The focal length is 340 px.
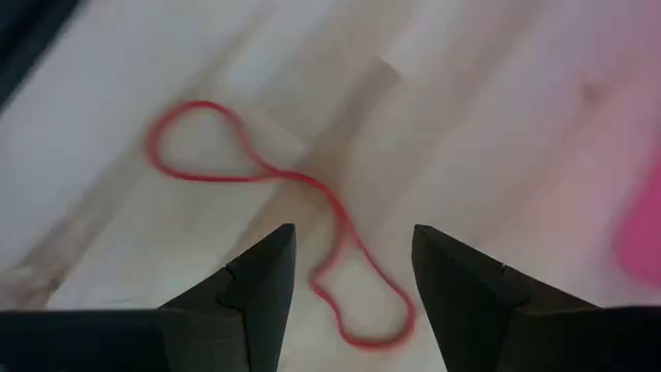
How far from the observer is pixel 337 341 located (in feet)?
0.46

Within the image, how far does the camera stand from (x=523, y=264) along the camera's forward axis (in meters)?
0.15

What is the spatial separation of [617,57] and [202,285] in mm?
187

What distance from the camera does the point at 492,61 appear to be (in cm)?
13.8

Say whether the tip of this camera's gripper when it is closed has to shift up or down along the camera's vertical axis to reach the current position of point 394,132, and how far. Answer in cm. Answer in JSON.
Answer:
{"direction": "up", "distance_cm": 4.0}

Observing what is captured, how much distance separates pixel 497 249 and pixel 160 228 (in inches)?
5.47

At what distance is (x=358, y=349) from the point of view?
142mm

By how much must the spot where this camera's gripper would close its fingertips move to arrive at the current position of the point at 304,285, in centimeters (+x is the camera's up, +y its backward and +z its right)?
(-2.2, -2.7, -2.1)

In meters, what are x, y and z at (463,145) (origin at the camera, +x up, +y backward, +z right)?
(0.017, -0.140, 0.056)

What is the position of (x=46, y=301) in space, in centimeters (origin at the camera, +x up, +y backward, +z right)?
(-4.2, -12.3, -10.4)

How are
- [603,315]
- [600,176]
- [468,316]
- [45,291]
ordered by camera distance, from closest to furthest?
1. [603,315]
2. [468,316]
3. [45,291]
4. [600,176]

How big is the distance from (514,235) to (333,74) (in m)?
0.10

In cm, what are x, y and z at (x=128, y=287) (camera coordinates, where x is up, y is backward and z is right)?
(-3.8, -12.6, -7.6)

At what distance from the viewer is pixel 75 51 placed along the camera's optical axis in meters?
0.12

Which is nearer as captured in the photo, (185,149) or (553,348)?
(553,348)

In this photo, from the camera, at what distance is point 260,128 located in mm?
128

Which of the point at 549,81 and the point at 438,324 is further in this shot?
the point at 549,81

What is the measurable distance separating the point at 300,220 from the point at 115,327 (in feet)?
0.33

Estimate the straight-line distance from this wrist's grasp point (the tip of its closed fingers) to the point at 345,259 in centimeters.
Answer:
3.1

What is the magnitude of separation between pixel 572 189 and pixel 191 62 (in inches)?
6.61

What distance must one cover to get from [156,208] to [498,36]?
0.15 m

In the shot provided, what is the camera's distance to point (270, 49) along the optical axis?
4.94 inches

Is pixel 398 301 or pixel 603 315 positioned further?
pixel 398 301

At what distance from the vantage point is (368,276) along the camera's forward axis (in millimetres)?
140

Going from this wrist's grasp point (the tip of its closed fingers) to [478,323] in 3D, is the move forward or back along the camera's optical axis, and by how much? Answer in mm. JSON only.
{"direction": "back", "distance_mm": 40}

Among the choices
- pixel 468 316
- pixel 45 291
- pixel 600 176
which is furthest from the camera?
pixel 600 176

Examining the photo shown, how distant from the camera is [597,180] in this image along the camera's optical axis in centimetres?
15.0
